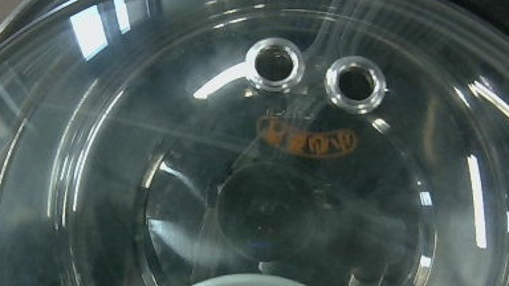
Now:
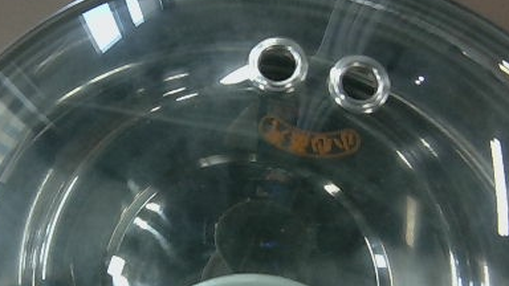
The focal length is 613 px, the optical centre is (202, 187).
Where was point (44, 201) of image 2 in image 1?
[75, 124]
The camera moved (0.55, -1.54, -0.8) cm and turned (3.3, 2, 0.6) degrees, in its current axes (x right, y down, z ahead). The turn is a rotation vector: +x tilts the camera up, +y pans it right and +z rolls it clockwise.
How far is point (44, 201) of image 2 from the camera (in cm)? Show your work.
Same point in image 1: (75, 124)
Lens distortion: small
With the camera's turn undone = (75, 124) rotated by (-3.3, -2, -0.6) degrees = (53, 161)
Parallax in y = 161 - 201 = -40 px
Pixels from centre = 161 - 187 = -26 px
Depth = (focal length * move down - pixels from centre * move ahead) / parallax = (613 * (-1.54) - (-26) * (-0.8)) / (-40) = (-944.02 - 20.8) / (-40) = -964.82 / (-40) = 24.1 cm
